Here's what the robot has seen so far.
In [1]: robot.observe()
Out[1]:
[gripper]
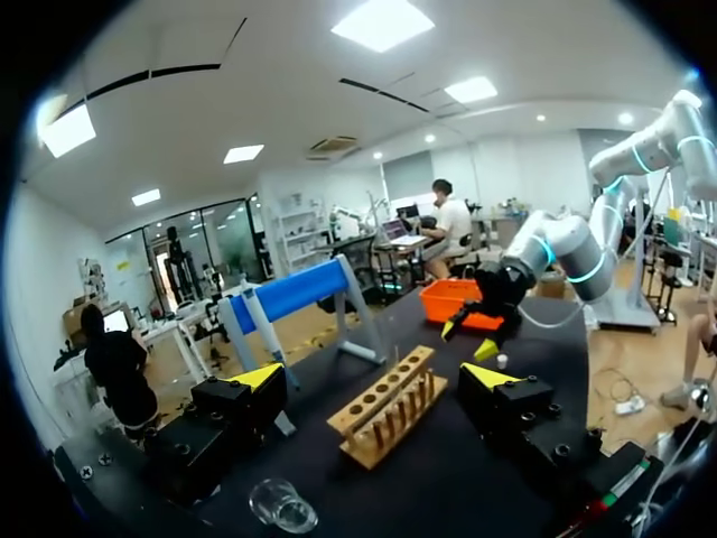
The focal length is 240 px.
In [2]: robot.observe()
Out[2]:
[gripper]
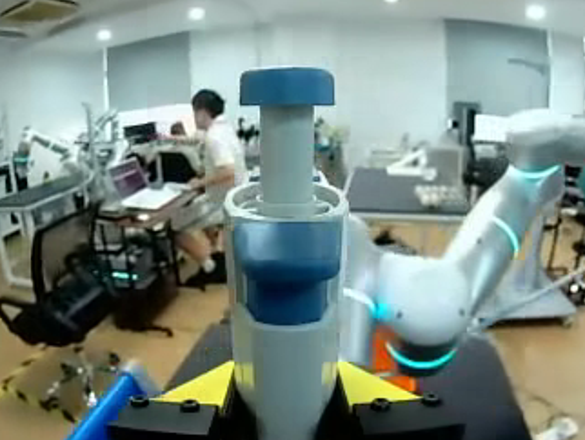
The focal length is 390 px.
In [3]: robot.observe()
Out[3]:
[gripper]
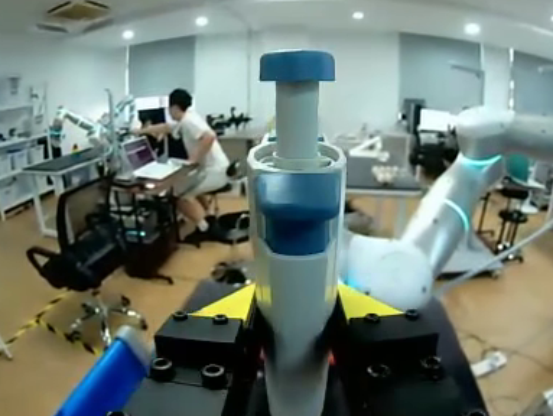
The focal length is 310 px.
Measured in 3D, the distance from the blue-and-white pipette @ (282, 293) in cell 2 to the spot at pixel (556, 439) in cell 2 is 181 centimeters.
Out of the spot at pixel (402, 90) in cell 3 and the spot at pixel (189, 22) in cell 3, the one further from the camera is the spot at pixel (402, 90) in cell 3.
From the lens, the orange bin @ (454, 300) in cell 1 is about 64 centimeters away.
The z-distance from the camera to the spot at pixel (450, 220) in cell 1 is 253 centimeters.
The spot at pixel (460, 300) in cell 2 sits 37 centimeters from the camera.
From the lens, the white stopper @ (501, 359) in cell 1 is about 44 centimeters away.
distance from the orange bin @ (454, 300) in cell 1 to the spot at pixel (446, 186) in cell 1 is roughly 244 centimeters
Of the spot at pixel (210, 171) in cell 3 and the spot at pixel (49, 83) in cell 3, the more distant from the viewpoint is the spot at pixel (49, 83) in cell 3.
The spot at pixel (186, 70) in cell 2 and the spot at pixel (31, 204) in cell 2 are 377 centimeters apart.
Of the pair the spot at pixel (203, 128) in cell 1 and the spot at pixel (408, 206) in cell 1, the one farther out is the spot at pixel (408, 206) in cell 1.
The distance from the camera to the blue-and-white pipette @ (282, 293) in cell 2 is 8 centimeters.
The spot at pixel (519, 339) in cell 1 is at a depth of 52 centimeters.
